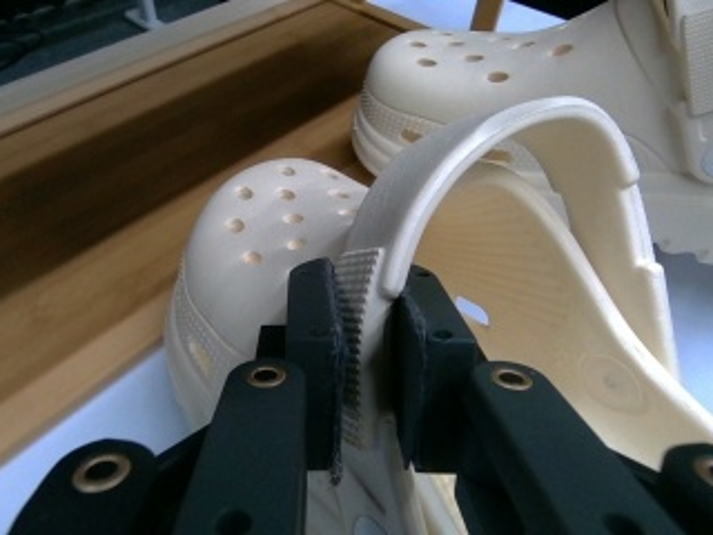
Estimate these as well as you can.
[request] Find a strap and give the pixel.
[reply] 422,174
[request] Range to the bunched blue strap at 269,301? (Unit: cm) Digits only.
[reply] not in this picture
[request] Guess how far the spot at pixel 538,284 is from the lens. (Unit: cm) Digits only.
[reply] 17.1
